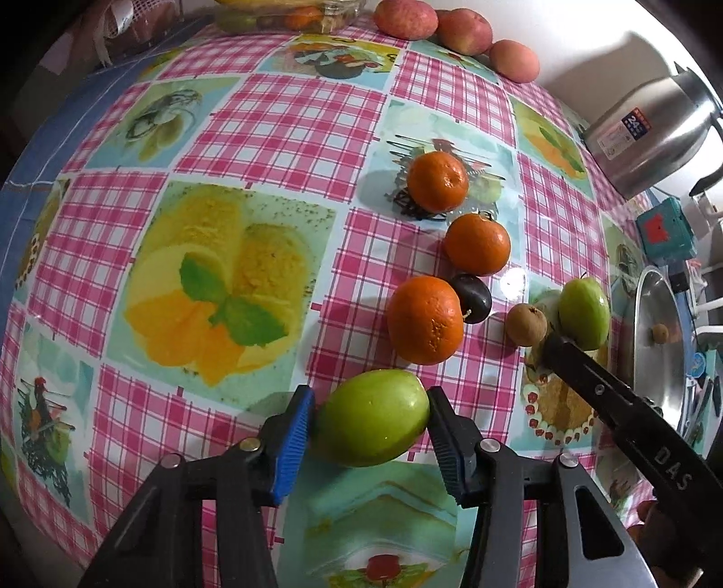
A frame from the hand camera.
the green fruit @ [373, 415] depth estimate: 9 centimetres.
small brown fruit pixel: [525, 323]
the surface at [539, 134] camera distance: 20 centimetres.
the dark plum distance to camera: 13 centimetres.
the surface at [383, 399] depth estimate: 10 centimetres.
